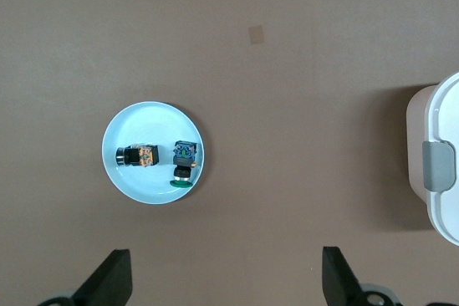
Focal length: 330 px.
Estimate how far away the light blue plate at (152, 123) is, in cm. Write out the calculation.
Actual span ≈ 18.3 cm
Edges: (153, 102), (153, 203)
Apparent span = 203 − 102 = 101 px
Distance = focal length × actual span / apparent span = 330 × 18.3 / 101 = 59.8 cm
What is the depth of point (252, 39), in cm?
55.1
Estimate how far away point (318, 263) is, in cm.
59.1
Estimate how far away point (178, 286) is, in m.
0.62
